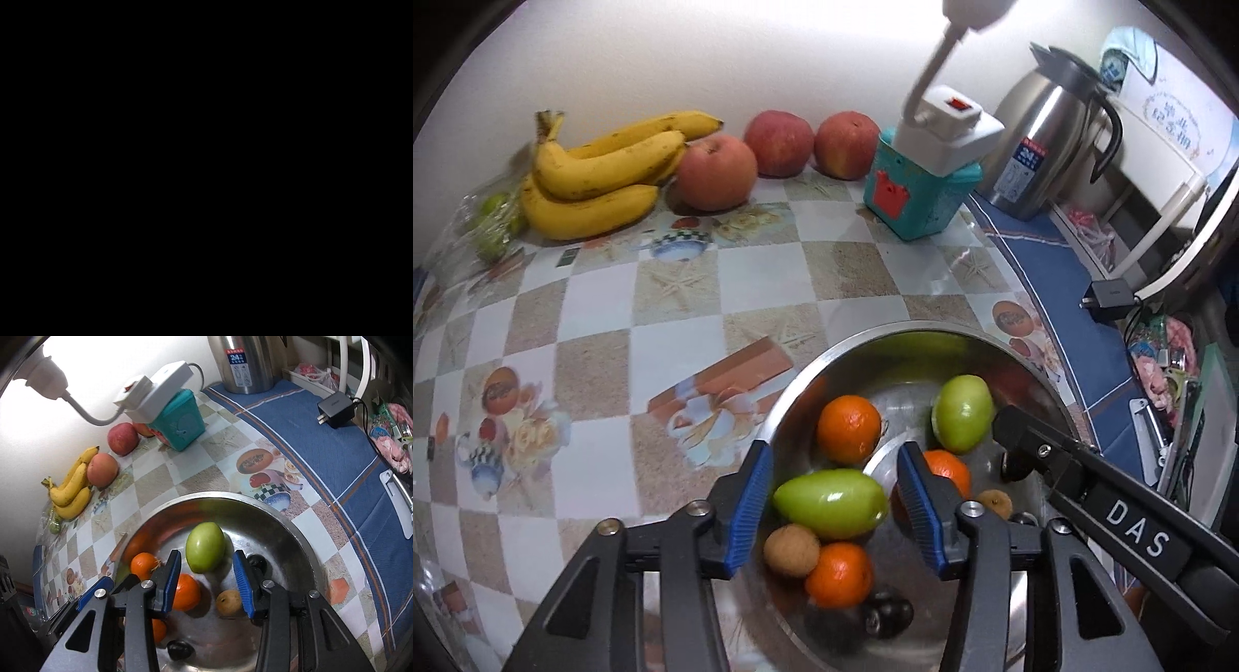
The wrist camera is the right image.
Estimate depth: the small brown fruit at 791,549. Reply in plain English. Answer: I'd say 120 mm.
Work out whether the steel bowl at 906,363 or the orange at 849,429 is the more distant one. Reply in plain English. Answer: The steel bowl is further.
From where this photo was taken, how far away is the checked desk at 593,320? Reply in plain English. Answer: Roughly 183 mm from the viewpoint.
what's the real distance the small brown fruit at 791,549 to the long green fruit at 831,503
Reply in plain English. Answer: The distance is about 29 mm.
